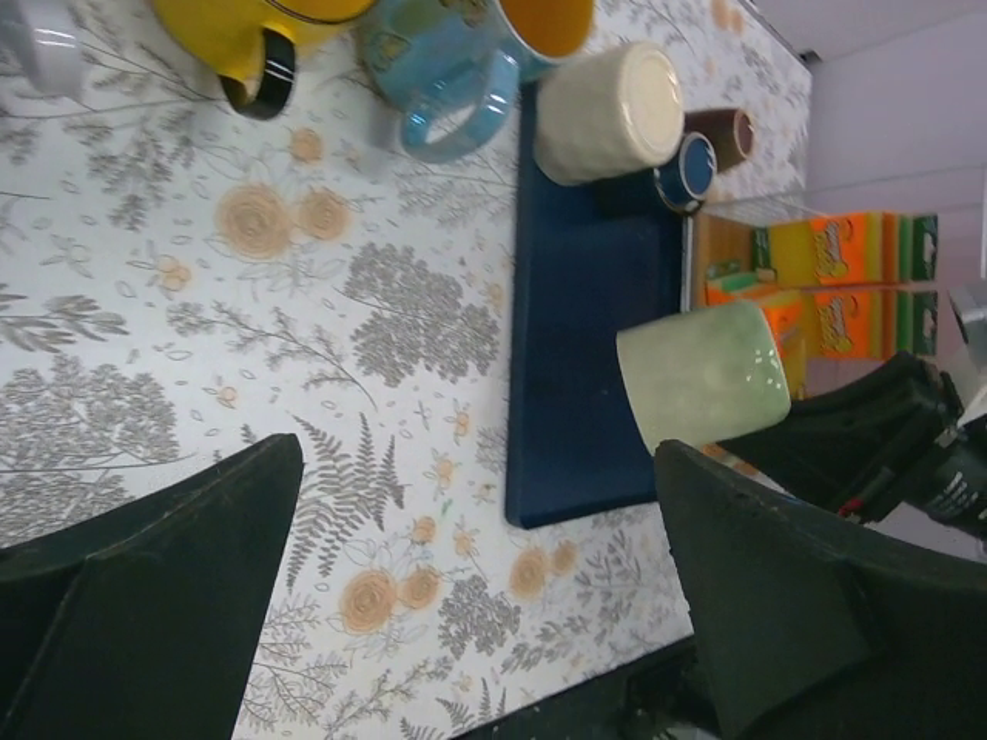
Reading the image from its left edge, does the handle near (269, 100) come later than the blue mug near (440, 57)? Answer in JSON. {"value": "no"}
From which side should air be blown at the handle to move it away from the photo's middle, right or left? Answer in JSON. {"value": "right"}
